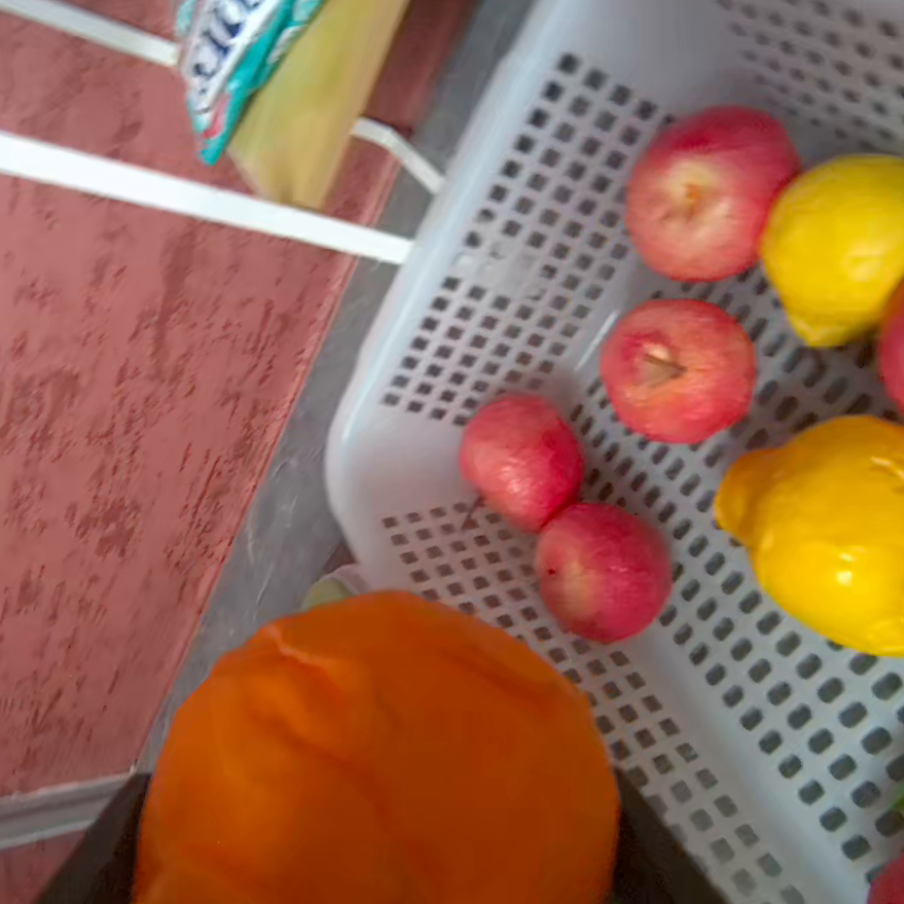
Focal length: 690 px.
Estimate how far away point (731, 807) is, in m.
0.265
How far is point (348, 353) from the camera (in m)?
0.537
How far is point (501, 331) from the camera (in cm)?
33.3
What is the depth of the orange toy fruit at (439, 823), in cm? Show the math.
Physical size ≈ 5.7 cm
Edge pixels: (141, 823), (617, 823)
Size in the image = 617 - 141 = 476 px
Distance = focal length × physical size / size in the image = 690 × 5.7 / 476 = 8.3 cm
